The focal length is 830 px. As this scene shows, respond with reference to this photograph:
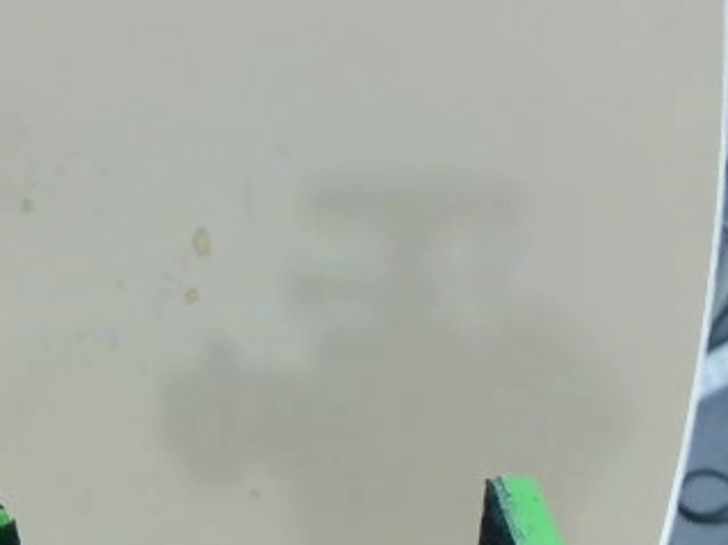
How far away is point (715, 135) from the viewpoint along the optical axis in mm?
359

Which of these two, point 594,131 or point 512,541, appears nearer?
point 512,541

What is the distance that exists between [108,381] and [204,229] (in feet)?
0.254

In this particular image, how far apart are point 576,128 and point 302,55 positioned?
122 millimetres

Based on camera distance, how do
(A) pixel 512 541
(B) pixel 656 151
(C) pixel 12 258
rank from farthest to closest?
1. (B) pixel 656 151
2. (C) pixel 12 258
3. (A) pixel 512 541

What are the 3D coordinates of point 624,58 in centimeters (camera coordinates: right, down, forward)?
(11.9, -9.7, 35.5)

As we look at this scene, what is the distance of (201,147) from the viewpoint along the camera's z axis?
0.339m

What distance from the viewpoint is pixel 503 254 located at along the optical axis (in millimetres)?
352

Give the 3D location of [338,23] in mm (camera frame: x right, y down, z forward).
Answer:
(-9, -106, 343)

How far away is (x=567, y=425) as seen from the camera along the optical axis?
1.171ft

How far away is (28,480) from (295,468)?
4.70 inches

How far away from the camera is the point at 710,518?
48.18 inches

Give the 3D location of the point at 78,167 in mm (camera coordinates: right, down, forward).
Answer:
(-120, -46, 335)

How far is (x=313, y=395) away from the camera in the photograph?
34.6 cm

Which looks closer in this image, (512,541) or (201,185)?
(512,541)

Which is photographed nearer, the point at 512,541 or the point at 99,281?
the point at 512,541

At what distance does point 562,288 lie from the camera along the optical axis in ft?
1.164

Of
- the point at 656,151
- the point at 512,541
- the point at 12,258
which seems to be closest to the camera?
the point at 512,541

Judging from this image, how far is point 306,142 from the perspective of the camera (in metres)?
0.343

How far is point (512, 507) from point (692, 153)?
0.278 metres

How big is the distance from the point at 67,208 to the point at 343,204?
0.117 m

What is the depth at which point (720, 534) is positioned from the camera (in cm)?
122.6

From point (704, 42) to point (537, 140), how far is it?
10.0cm
